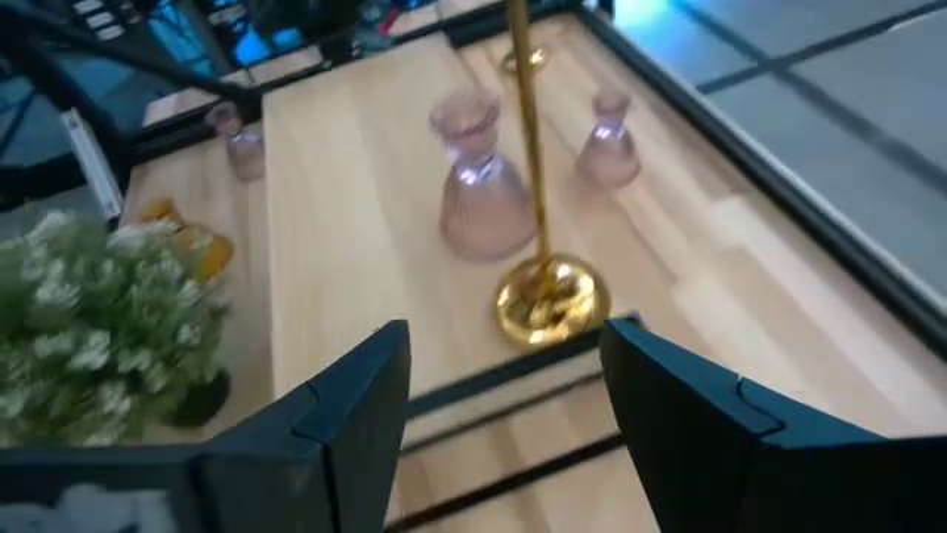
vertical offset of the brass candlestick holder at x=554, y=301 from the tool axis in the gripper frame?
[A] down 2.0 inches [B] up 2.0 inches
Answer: [A]
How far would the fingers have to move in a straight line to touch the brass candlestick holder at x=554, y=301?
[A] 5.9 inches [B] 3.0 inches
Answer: [A]
